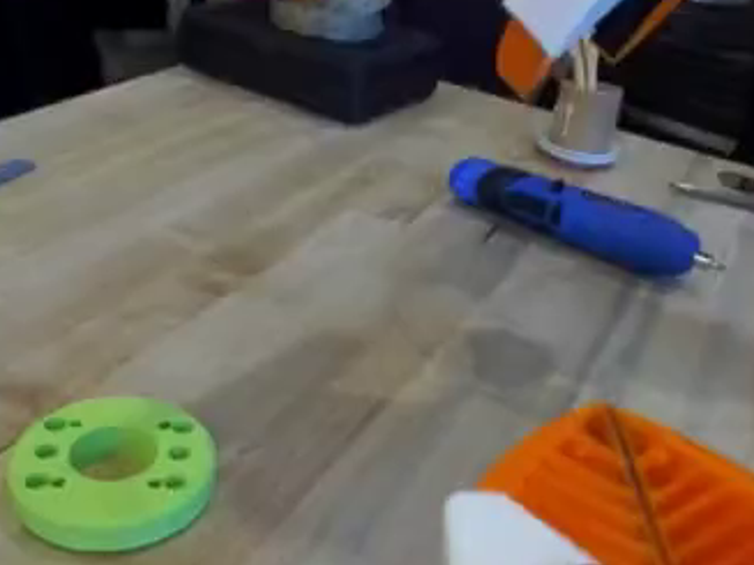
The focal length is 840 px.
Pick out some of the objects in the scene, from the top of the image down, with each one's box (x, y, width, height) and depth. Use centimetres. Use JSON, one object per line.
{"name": "small cup", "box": [535, 78, 88, 88], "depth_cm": 79.8}
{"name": "blue electric screwdriver", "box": [450, 157, 274, 120], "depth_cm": 62.2}
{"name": "green plastic ring", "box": [7, 397, 210, 154], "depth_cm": 39.4}

